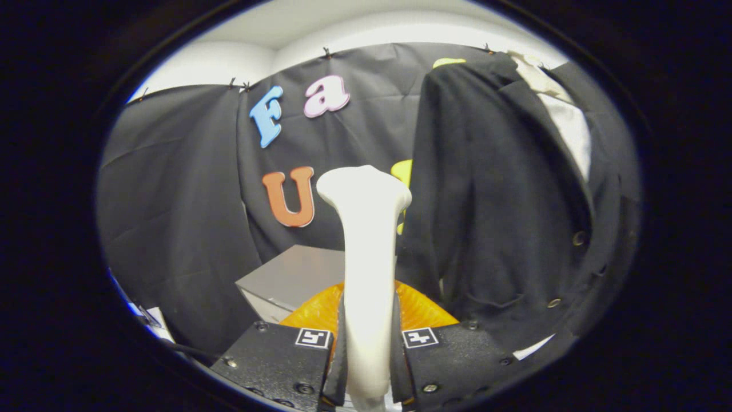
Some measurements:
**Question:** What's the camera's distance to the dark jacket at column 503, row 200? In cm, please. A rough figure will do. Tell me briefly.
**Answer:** Close to 16cm.

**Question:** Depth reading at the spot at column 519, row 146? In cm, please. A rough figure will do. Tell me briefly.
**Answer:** The camera is 14cm from the spot at column 519, row 146.

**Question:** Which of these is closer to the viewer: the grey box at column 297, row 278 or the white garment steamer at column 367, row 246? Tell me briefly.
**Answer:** The white garment steamer, by the look of it.

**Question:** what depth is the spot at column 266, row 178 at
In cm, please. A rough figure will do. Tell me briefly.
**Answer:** The spot at column 266, row 178 sits about 75cm away.

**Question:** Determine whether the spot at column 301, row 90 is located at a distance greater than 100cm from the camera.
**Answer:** No.

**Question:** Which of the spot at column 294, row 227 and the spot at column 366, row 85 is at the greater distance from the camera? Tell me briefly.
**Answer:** That's the spot at column 294, row 227.

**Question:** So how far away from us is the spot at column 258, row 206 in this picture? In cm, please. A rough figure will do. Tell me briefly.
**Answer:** I'd say 78cm.

